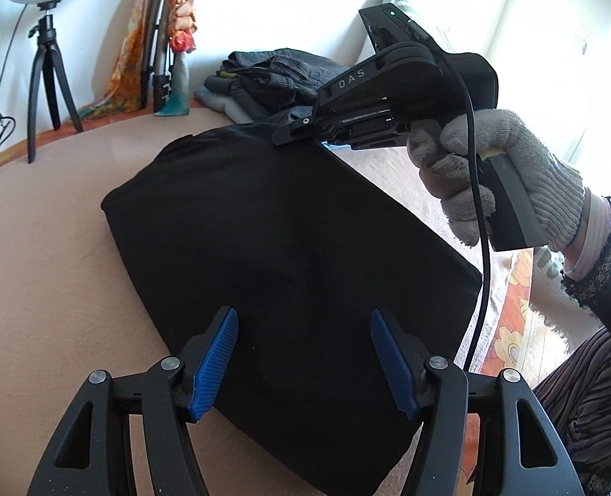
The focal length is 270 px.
What is the depth value of the point at (x=436, y=343)? Use centimeters.
about 12.3 centimeters
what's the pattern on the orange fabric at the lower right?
It has a floral pattern with pale yellow flowers.
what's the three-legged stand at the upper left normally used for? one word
Support
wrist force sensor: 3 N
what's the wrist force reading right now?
3 N
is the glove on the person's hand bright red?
No, the glove is grey.
How far is the black pants at (x=275, y=239) from where the picture was taken? Use centimeters.
about 15.8 centimeters
What is the distance between the camera and the point at (x=387, y=98)? Use centimeters.
about 14.9 centimeters
how far away is the point at (x=391, y=29) from the camera in this shot
Use centimeters.
about 13.7 centimeters
